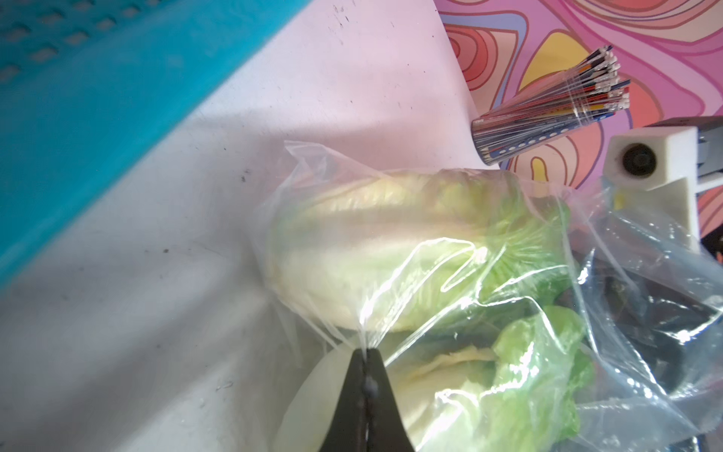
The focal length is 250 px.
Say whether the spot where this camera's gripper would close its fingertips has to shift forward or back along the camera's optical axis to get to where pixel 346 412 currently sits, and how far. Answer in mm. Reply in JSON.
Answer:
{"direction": "back", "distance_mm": 30}

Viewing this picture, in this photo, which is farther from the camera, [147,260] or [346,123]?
[346,123]

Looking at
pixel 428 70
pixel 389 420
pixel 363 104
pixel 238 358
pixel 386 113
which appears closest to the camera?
pixel 389 420

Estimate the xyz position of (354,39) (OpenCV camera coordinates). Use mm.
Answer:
(-9, -176, 260)

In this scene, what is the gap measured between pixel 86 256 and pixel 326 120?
157 millimetres

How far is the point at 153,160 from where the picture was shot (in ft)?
0.39

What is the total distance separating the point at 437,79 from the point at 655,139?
0.30 metres

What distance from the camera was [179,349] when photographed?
11.4cm

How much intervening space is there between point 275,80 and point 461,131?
32.7 centimetres

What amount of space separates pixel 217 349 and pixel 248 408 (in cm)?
3.3

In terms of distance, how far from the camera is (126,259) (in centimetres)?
10.6

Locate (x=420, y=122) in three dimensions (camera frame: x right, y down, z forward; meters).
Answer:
(0.073, -0.118, 0.321)

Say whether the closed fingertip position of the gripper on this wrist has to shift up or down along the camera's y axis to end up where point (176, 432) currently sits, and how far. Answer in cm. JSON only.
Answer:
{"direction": "down", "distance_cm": 3.4}

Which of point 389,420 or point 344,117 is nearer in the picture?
point 389,420

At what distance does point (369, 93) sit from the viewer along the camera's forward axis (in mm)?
255

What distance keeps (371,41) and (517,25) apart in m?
0.36

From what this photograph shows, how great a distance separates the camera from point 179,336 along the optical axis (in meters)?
0.11

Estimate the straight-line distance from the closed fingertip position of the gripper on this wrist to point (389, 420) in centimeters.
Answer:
3.3

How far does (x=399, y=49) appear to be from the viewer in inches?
12.84

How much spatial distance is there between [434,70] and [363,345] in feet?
1.31

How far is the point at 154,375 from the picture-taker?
106 mm

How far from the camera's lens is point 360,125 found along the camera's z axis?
9.13 inches

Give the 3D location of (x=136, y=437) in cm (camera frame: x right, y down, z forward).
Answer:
(-8.9, 8.0, 10.0)

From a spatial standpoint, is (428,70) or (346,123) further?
(428,70)

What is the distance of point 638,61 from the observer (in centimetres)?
39.2

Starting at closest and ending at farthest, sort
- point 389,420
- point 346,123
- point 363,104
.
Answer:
point 389,420, point 346,123, point 363,104

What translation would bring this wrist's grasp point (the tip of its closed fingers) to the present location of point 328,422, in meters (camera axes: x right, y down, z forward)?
(-0.017, 0.038, 0.024)
